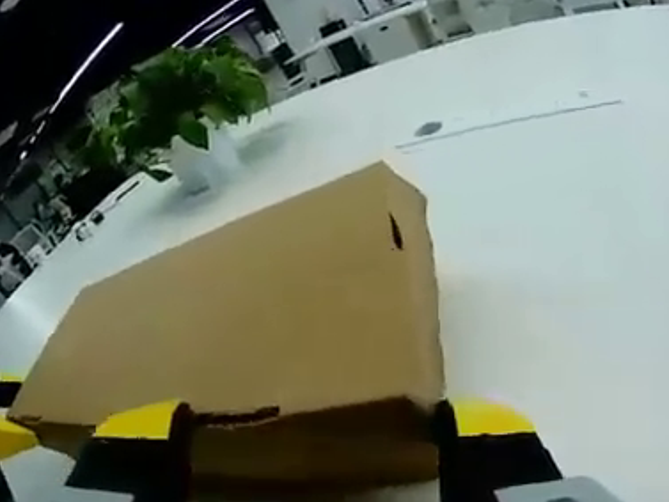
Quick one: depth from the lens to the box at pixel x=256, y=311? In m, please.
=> 0.149
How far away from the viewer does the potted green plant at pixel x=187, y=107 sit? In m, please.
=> 0.584
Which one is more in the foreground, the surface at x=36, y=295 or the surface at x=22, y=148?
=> surface at x=36, y=295
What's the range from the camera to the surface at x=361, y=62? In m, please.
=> 4.049
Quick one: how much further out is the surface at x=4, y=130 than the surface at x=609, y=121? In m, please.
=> 3.668
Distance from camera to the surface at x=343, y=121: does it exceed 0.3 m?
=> yes
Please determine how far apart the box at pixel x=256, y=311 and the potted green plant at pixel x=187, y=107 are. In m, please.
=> 0.562
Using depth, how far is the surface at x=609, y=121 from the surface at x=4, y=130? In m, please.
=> 6.830
